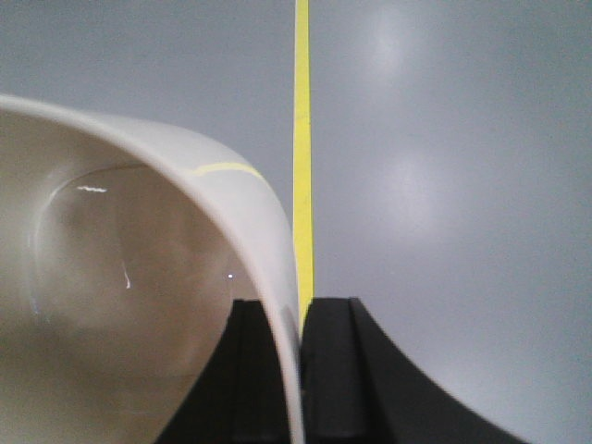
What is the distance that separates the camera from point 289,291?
4.30 inches

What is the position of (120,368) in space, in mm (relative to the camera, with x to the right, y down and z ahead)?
(-71, 66, 187)

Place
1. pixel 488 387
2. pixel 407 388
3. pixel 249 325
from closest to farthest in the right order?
pixel 407 388, pixel 249 325, pixel 488 387

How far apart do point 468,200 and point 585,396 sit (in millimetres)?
1224

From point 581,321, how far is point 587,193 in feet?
1.87

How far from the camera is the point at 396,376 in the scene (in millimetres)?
80

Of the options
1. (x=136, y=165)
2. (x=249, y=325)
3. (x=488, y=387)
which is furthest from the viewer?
(x=488, y=387)

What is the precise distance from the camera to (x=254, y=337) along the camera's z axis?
0.10 meters

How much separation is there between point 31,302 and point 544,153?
148.8 cm

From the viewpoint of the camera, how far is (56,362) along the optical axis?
185 millimetres

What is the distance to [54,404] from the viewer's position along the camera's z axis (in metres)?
0.18

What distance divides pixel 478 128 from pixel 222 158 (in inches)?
58.03

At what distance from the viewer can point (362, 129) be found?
132.6cm

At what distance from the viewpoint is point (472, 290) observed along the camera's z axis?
1191 mm

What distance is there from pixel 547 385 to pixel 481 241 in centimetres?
46.4

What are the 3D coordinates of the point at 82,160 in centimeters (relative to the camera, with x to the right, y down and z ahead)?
(-7.3, -1.6, 15.8)

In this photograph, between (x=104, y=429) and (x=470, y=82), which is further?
(x=470, y=82)

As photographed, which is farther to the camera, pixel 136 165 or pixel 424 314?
pixel 424 314

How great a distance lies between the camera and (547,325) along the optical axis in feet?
3.73

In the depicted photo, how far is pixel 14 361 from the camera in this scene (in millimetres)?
178

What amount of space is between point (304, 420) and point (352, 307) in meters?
0.03

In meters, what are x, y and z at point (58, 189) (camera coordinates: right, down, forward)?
(-0.086, -0.006, 0.167)

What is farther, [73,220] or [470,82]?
[470,82]
